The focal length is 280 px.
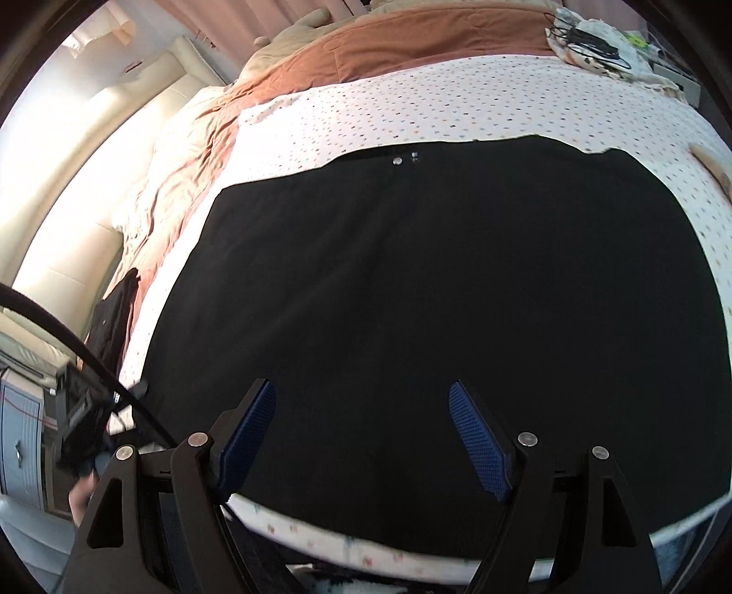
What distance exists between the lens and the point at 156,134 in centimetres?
93.1

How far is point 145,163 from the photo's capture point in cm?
90.0

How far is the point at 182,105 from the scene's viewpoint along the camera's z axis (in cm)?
103.7

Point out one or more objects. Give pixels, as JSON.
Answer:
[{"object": "black cable", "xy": [68, 338]}, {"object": "metal button", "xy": [396, 161]}, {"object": "large black garment", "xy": [435, 273]}, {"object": "brown duvet", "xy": [389, 46]}, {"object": "flowered bed sheet", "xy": [411, 105]}]

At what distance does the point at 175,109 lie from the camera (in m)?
1.006

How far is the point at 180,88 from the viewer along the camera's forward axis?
3.286 ft
